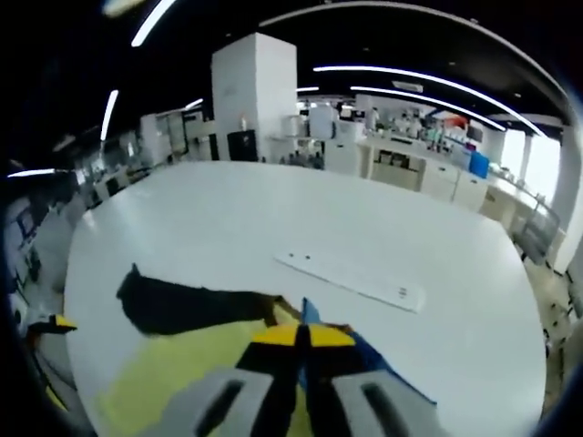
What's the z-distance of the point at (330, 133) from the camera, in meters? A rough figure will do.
1.99
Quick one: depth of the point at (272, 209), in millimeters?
569
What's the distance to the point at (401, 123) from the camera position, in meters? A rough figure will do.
4.07
